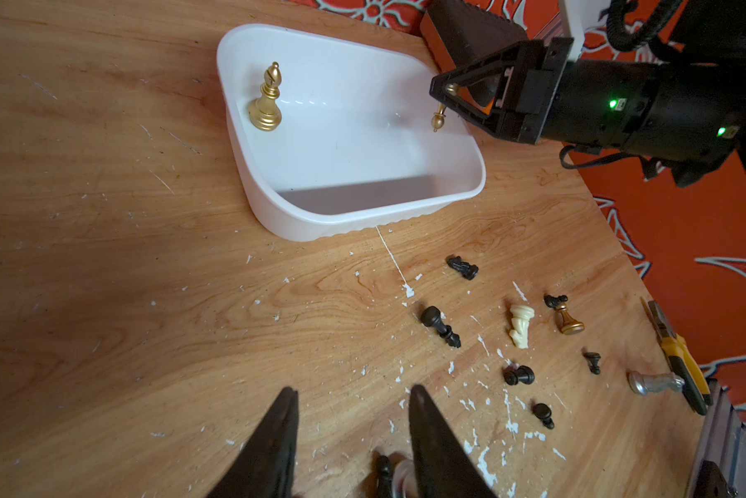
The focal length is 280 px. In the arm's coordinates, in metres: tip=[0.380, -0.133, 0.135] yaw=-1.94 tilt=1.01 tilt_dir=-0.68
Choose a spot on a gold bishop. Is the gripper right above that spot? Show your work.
Gold bishop: at (267, 99)
Where the gripper would land: (276, 396)
Error right in the image ≈ -0.042 m
Error up in the image ≈ 0.210 m
Image right, in the arm's axes = (cos(yaw), sin(yaw)) = (cos(-1.94), sin(-1.94)) = (-0.361, -0.933)
Image up, in the arm's axes = (-sin(yaw), cos(yaw)) = (0.933, -0.361)
Move = error right · image right + error up · image up = -0.042 · (-0.361, -0.933) + 0.210 · (0.933, -0.361) = (0.211, -0.037) m
Target = tip + move = (0.380, -0.133) + (0.211, -0.037) = (0.591, -0.170) m
Distance to move = √(0.211² + (-0.037)²) = 0.214 m
Lined up (within 0.02 m)? 0.214 ≥ 0.02, so no
